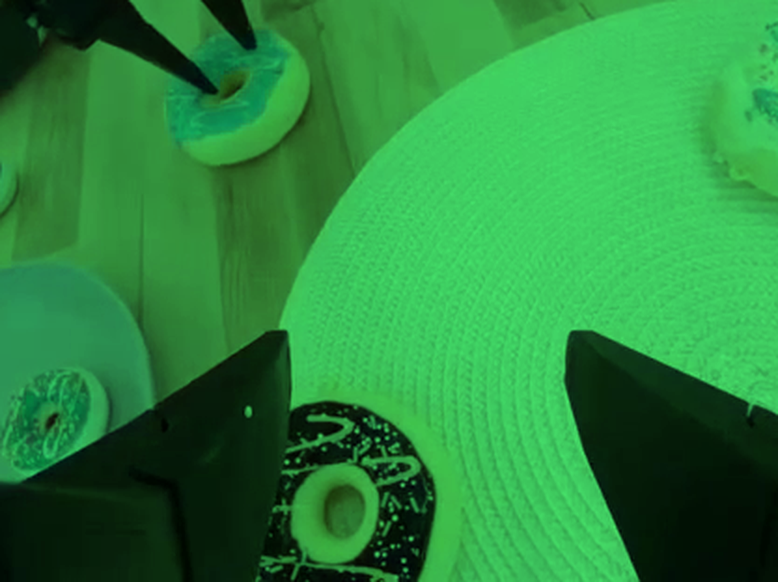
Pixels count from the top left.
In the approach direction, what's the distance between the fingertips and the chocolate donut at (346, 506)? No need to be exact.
69 millimeters
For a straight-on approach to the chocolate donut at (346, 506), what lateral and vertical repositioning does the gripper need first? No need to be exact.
Left: 20 millimeters, then down: 98 millimeters
